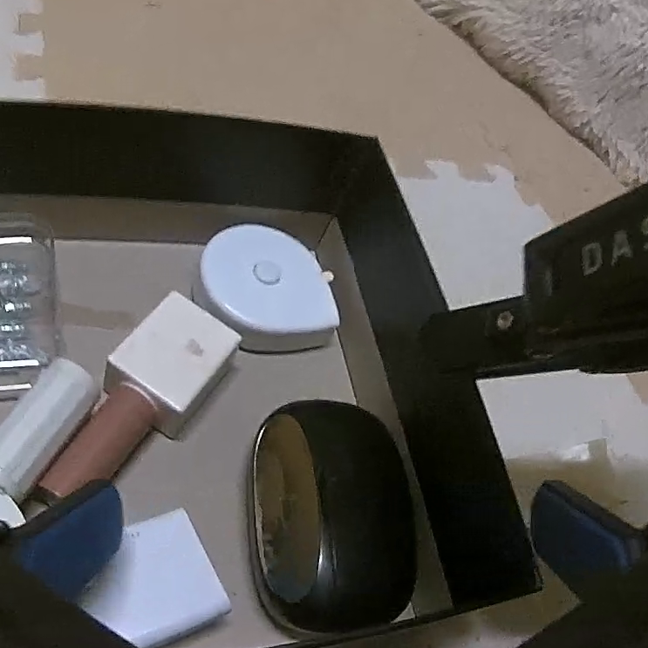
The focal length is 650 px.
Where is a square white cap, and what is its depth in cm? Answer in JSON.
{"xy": [160, 371], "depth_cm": 20.7}
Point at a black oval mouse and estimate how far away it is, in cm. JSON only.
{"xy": [337, 515], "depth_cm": 19.1}
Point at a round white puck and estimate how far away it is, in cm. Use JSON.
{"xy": [267, 289], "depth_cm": 24.8}
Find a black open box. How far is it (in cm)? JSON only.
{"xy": [406, 255], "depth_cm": 22.4}
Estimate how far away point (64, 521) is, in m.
0.114
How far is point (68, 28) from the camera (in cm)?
33.0
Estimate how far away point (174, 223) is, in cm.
25.8
